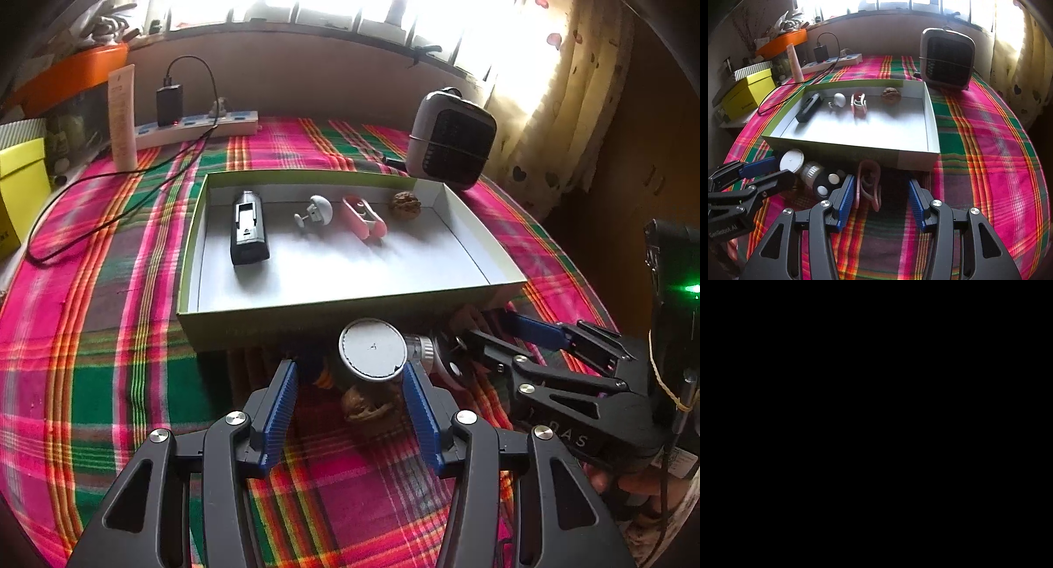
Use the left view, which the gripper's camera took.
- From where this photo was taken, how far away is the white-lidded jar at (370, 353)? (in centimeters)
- ~12.4 centimeters
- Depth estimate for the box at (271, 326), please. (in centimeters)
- ~13.4 centimeters
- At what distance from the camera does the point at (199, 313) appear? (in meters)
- ~0.111 meters
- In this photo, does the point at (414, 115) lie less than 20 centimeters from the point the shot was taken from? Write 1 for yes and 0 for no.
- 0
